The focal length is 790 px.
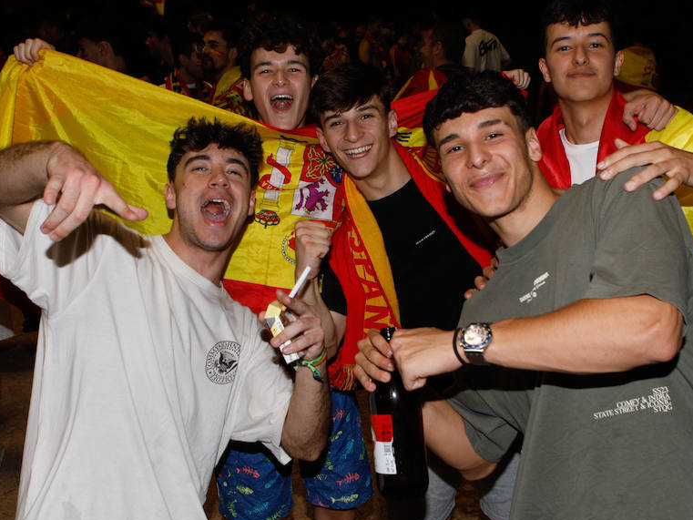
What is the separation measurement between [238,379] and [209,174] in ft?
2.41

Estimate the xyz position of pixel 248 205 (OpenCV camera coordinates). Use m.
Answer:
(-0.36, -0.20, 2.90)

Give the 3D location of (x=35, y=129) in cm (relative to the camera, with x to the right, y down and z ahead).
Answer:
(-140, -59, 357)

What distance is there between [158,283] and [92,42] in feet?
9.54

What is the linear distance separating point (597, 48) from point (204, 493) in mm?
2474

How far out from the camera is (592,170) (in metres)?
3.44

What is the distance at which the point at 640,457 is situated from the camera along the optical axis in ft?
6.44

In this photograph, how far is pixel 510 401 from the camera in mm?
2429

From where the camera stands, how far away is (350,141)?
10.9 feet

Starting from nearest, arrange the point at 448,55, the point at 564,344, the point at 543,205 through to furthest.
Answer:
the point at 564,344 → the point at 543,205 → the point at 448,55

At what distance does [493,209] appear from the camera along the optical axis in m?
2.36

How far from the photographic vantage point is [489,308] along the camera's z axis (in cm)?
238

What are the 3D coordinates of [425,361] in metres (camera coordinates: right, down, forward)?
(0.20, 0.26, 2.03)

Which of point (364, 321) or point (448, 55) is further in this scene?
point (448, 55)

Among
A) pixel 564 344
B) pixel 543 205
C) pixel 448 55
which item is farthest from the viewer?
pixel 448 55

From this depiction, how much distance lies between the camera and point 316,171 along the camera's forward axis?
3.74 m

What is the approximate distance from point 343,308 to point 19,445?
3633 mm

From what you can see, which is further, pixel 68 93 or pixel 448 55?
pixel 448 55

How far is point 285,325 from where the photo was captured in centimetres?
243

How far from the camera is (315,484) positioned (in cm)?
352

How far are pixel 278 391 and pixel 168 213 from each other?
1456 millimetres

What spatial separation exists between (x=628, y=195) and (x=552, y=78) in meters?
1.77

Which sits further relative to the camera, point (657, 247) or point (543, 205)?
point (543, 205)
